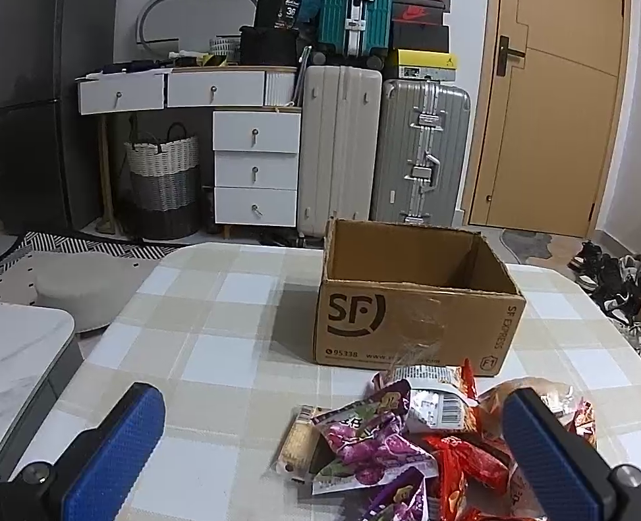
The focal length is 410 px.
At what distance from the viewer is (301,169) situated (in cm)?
191.3

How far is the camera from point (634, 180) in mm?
2228

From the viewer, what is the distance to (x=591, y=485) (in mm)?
61

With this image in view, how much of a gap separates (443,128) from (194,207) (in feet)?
4.411

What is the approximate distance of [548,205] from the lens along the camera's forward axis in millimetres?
2560

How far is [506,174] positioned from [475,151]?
0.911ft

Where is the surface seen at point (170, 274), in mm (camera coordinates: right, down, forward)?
(-244, 22, 630)

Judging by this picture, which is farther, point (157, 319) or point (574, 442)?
point (157, 319)

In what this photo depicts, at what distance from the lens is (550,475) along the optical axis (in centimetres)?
7.6

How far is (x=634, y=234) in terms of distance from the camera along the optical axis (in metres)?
2.224

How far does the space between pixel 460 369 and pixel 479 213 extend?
241.1 cm

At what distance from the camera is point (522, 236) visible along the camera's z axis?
8.109 ft

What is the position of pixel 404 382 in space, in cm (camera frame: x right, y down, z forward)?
(6.9, 10.0, 31.9)

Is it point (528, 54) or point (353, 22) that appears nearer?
point (353, 22)

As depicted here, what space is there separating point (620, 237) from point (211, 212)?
9.181 feet

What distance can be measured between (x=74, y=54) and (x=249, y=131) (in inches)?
43.42

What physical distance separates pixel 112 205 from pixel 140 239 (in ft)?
1.026

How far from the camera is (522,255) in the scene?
219.0 centimetres

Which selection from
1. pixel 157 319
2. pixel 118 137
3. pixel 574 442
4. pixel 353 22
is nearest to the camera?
pixel 574 442

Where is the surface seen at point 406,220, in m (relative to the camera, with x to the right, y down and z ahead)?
(0.423, -0.201, 1.981)

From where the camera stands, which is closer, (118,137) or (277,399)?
(277,399)

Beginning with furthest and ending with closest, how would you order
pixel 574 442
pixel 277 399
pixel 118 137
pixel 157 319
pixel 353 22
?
pixel 118 137 → pixel 353 22 → pixel 157 319 → pixel 277 399 → pixel 574 442

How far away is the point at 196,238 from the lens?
2.108 m
